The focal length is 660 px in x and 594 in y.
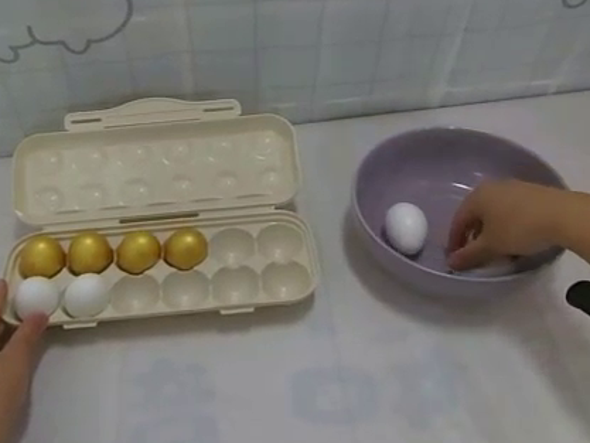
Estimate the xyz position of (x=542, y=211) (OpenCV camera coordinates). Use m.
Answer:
(0.191, -0.011, 0.535)

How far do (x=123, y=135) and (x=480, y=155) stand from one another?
37.3 centimetres

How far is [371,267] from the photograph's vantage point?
0.690 m

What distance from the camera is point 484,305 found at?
0.669m

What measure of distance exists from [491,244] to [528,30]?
0.313m

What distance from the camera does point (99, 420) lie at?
58.9 centimetres

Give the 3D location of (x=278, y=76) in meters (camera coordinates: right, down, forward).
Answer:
(-0.018, -0.184, 0.737)

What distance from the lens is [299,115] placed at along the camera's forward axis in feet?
2.629

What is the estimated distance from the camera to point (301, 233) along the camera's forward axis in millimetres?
680

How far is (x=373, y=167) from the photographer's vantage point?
684 millimetres

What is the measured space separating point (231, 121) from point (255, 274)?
0.596ft

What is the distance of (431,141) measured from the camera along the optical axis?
683mm

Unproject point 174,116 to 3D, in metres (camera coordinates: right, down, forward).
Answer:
(-0.129, -0.124, 0.689)

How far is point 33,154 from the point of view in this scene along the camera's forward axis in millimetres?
681

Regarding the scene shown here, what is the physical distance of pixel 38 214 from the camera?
0.670 m

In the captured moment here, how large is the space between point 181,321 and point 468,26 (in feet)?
1.519

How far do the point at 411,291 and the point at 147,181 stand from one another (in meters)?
0.296
